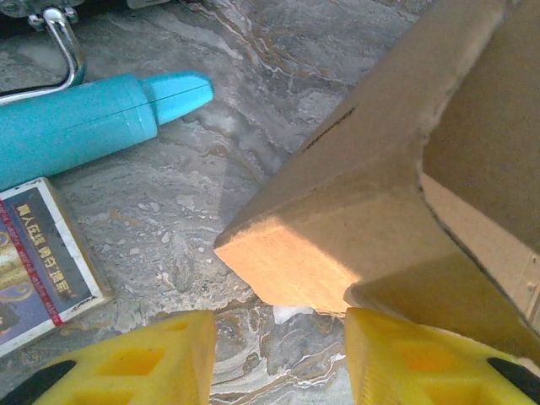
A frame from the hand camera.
1. To bring the box at (49, 282) to the cardboard at (342, 232), should the robot move it toward the left or the right side of the image?
right
2. Based on this camera view, which vertical direction (down or up) increases the gripper's clearance from the cardboard at (342, 232)?
down
3. Taking the cardboard at (342, 232) as the reference, is the box at (49, 282) farther or closer from the camera's point of view?
farther
